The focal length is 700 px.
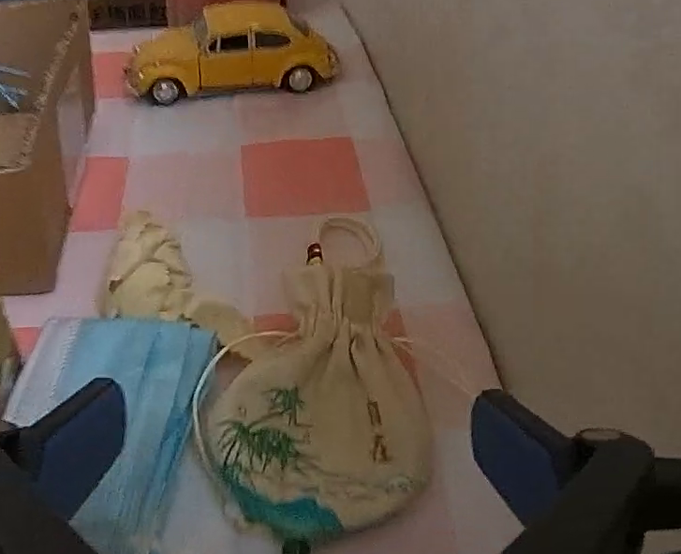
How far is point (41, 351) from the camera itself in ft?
0.683

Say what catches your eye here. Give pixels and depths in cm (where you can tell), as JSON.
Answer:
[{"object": "yellow toy car", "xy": [230, 51], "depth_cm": 35.7}, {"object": "cream drawstring pouch", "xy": [324, 426], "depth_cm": 21.2}, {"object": "folded blue face mask", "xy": [137, 397]}]

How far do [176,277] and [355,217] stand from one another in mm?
89

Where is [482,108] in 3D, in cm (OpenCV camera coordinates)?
(5.4, -6.3, 25.4)

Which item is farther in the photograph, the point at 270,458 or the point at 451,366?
the point at 451,366

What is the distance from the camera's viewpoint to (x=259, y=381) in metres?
0.211

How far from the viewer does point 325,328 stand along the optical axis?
8.75 inches

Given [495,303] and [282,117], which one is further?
[282,117]

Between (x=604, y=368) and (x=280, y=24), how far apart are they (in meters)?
0.264

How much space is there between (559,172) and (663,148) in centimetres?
5.3

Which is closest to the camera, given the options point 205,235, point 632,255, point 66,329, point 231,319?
point 632,255

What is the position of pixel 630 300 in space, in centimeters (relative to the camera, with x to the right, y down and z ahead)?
(7.4, 0.7, 16.7)

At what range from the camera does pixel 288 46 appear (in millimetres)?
364

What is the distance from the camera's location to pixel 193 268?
0.898ft

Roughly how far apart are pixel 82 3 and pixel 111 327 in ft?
0.557

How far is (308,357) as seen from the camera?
0.712 feet

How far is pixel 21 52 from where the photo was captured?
1.016 ft

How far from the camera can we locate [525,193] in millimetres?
225
